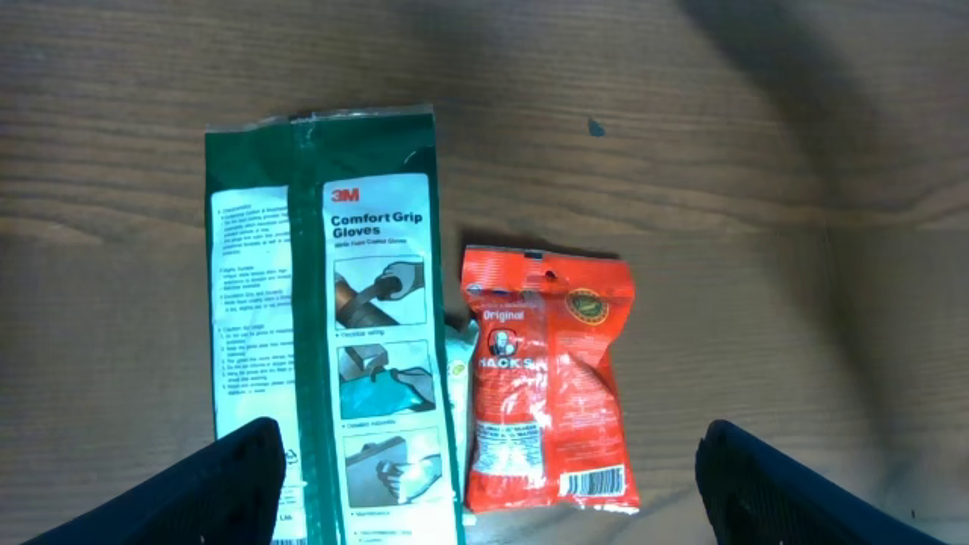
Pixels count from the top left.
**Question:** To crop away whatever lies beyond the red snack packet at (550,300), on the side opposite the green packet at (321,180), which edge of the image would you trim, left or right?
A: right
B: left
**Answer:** A

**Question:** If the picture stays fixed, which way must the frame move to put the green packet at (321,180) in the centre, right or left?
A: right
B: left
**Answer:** B

